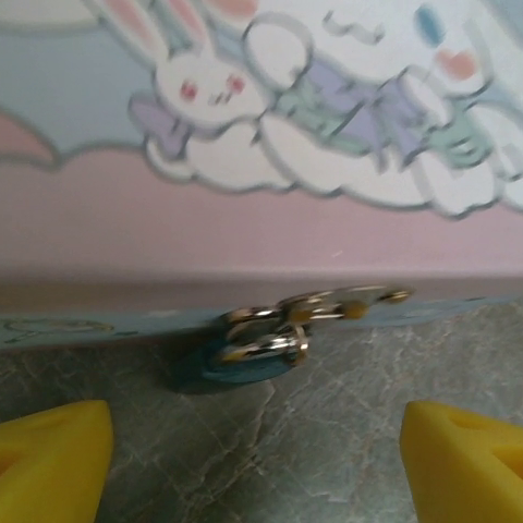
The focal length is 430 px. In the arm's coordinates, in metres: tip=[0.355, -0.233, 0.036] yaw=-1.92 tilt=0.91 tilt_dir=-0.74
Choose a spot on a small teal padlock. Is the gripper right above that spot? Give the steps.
Small teal padlock: at (224, 369)
Where the gripper would land: (218, 422)
Gap right in the picture ≈ -0.010 m
Gap up in the picture ≈ 0.010 m
Picture right, in the arm's axes = (cos(yaw), sin(yaw)) = (cos(-1.92), sin(-1.92)) = (-0.342, -0.940)
Picture up, in the arm's axes = (-sin(yaw), cos(yaw)) = (0.940, -0.342)
Move = gap right × picture right + gap up × picture up = -0.010 × (-0.342, -0.940) + 0.010 × (0.940, -0.342) = (0.013, 0.006) m
Goal = tip + move = (0.355, -0.233) + (0.013, 0.006) = (0.368, -0.227) m
Distance to move = √(0.013² + 0.006²) = 0.014 m
Lined up (within 0.02 m)? 0.014 < 0.02, so yes
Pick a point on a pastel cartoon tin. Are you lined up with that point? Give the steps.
Pastel cartoon tin: at (235, 218)
Where the gripper would land: (218, 422)
Gap right in the picture ≈ -0.026 m, ignoring height (the point only appears right of the landing spot because of the viewpoint)
Gap up in the picture ≈ 0.021 m
Picture right, in the arm's axes = (cos(yaw), sin(yaw)) = (cos(-1.92), sin(-1.92)) = (-0.342, -0.940)
Picture up, in the arm's axes = (-sin(yaw), cos(yaw)) = (0.940, -0.342)
Move = gap right × picture right + gap up × picture up = -0.026 × (-0.342, -0.940) + 0.021 × (0.940, -0.342) = (0.029, 0.017) m
Goal = tip + move = (0.355, -0.233) + (0.029, 0.017) = (0.384, -0.216) m
Distance to move = √(0.029² + 0.017²) = 0.034 m
Lined up (within 0.02 m)? 0.034 ≥ 0.02, so no
